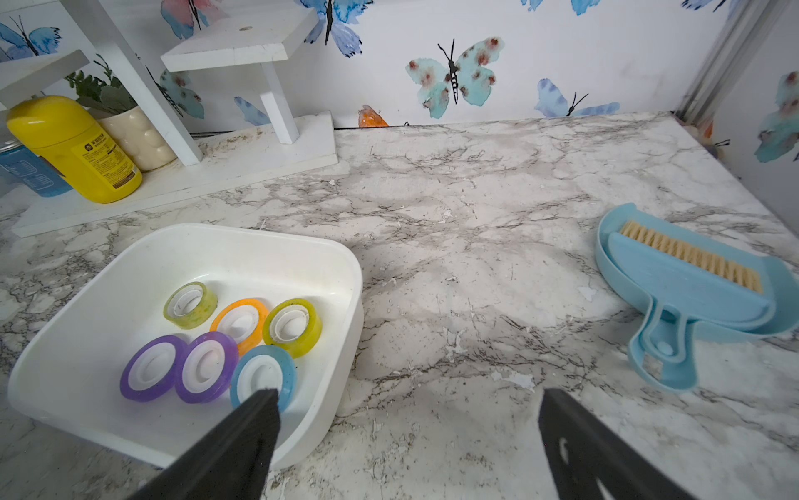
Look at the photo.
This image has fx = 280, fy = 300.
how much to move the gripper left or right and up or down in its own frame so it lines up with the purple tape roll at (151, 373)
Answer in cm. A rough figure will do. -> 23 left and 12 down
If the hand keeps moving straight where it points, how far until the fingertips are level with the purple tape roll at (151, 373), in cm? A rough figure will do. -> 12
